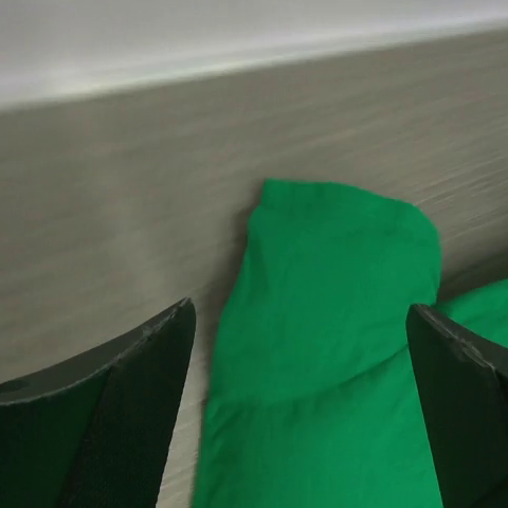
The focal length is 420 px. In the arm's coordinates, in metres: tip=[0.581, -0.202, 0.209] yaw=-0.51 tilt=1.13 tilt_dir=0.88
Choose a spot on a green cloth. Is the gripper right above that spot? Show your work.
Green cloth: at (313, 423)
Where the gripper would land: (226, 326)
Offset right in the picture ≈ 0.070 m
Offset up in the picture ≈ -0.071 m
Picture right, in the arm's axes = (cos(yaw), sin(yaw)) = (cos(-0.51), sin(-0.51)) = (0.873, -0.488)
Picture up, in the arm's axes = (-sin(yaw), cos(yaw)) = (0.488, 0.873)
Move = offset right × picture right + offset up × picture up = 0.070 × (0.873, -0.488) + (-0.071) × (0.488, 0.873) = (0.026, -0.096) m
Target = tip + move = (0.581, -0.202) + (0.026, -0.096) = (0.607, -0.298) m
Length of the move = √(0.026² + (-0.096)²) = 0.099 m
Lined up (within 0.02 m)? 0.099 ≥ 0.02, so no
